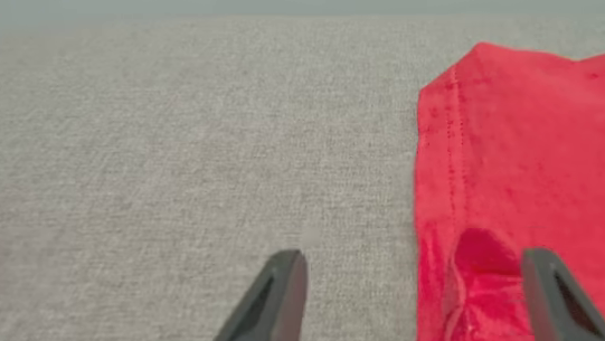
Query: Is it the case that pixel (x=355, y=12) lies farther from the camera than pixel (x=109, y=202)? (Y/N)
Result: Y
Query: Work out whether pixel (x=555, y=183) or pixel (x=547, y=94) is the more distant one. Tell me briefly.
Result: Pixel (x=547, y=94), by depth.
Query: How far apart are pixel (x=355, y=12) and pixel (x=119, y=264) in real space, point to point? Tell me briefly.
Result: Somewhere around 483mm.
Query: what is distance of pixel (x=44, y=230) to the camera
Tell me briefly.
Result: Estimated at 195mm.
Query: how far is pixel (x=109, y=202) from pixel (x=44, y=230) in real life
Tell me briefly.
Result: ~21mm
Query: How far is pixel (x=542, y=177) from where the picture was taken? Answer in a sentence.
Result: The depth is 166mm.
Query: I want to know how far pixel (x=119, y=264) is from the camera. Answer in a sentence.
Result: It's 175mm away.
